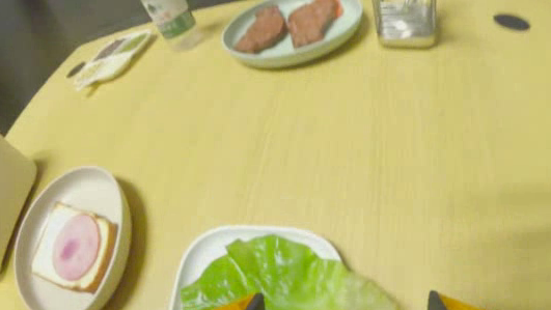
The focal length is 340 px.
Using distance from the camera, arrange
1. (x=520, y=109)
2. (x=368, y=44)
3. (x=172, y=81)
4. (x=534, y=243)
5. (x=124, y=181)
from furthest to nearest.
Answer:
(x=172, y=81), (x=368, y=44), (x=124, y=181), (x=520, y=109), (x=534, y=243)

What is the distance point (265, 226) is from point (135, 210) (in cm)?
15.8

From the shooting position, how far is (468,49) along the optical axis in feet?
1.21

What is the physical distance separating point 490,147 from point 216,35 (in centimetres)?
48.0

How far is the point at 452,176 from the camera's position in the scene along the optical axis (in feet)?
0.85

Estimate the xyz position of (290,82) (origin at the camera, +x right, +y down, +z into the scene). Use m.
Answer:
(0.015, -0.101, 0.405)

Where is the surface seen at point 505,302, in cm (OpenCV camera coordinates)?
(15.7, 12.1, 17.8)

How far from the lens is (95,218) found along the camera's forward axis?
0.33m

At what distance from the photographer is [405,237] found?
0.24 meters

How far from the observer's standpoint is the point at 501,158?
257mm

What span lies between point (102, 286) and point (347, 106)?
0.32 metres

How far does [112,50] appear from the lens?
648 millimetres

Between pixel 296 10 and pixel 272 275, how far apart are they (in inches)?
16.99

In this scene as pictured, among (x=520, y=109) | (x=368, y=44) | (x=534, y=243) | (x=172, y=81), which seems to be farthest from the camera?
(x=172, y=81)

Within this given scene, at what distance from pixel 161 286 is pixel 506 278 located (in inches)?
11.20

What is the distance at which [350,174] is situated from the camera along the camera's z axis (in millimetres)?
292

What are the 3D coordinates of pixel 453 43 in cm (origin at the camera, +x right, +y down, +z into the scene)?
(22.6, -17.6, 38.3)

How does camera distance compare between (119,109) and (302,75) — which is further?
(119,109)

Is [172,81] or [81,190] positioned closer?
[81,190]

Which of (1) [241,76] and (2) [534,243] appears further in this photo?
(1) [241,76]

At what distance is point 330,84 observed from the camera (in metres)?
0.38

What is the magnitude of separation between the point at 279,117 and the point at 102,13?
0.81 metres

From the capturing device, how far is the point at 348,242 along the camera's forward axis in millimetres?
250
